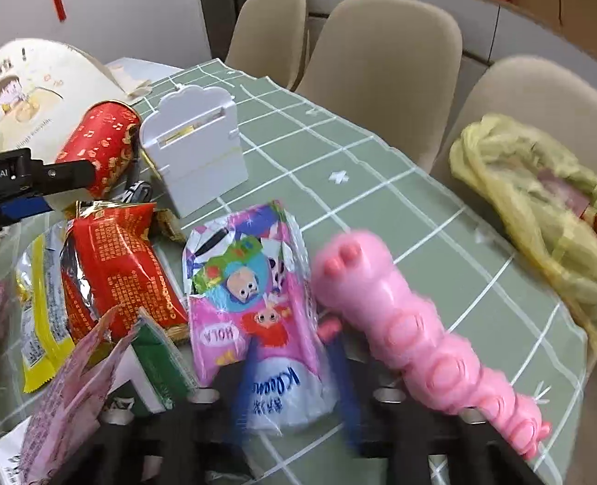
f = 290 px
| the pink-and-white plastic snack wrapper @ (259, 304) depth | 12.6 centimetres |
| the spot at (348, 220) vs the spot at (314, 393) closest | the spot at (314, 393) |
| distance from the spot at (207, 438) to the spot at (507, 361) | 14.9 centimetres |
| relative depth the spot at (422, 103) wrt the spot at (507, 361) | 47.5 centimetres |
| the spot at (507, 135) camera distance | 18.9 centimetres |
